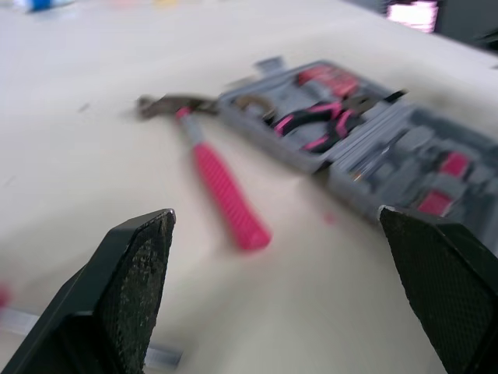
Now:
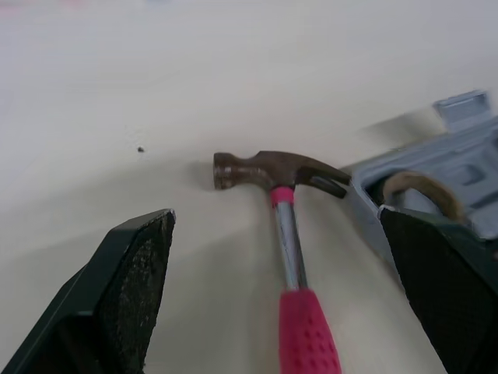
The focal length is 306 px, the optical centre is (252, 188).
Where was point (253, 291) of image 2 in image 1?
[179, 154]
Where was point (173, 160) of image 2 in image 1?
[108, 110]
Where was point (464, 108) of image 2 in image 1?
[271, 64]
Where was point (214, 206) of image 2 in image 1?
[144, 127]
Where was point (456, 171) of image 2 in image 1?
[274, 96]
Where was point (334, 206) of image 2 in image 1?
[214, 118]
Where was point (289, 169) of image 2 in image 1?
[184, 102]
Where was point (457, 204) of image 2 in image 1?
[272, 102]
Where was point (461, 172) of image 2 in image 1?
[277, 96]
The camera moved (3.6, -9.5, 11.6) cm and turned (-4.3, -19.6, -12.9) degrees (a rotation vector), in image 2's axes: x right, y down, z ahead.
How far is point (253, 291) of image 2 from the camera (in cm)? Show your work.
In image 1: (179, 154)
Lens distortion: small
Without the rotation = (179, 154) rotated by (4.3, 19.6, 12.9) degrees = (296, 128)
Disparity in y = 128 - 291 = -163 px
Pixels from centre = 128 - 188 = -60 px
Depth = (focal length · move down - pixels from centre · move ahead) / disparity = (306 · (-9.5) - (-60) · 11.6) / (-163) = (-2907 - (-696)) / (-163) = -2211 / (-163) = 13.6 cm
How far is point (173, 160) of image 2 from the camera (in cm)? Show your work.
In image 1: (108, 110)
Lens distortion: small
Without the rotation = (108, 110) rotated by (4.3, 19.6, 12.9) degrees = (241, 75)
Disparity in y = 75 - 160 = -85 px
Pixels from centre = 75 - 188 = -113 px
Depth = (focal length · move down - pixels from centre · move ahead) / disparity = (306 · (-9.5) - (-113) · 11.6) / (-85) = (-2907 - (-1310.8)) / (-85) = -1596.2 / (-85) = 18.8 cm
